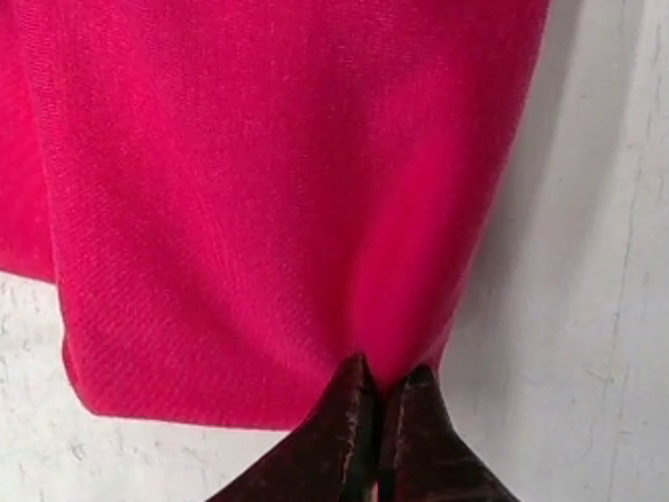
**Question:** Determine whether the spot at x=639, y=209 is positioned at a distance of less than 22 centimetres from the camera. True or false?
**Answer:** True.

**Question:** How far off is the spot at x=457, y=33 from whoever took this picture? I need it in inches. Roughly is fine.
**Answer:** About 5 inches.

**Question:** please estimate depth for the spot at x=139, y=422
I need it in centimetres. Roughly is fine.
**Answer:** About 21 centimetres.

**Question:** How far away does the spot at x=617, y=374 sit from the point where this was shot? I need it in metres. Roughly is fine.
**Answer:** About 0.17 metres.

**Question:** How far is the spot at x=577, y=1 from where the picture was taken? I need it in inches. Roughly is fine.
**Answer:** About 6 inches.

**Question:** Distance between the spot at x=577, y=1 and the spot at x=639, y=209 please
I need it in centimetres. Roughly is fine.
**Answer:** About 4 centimetres.

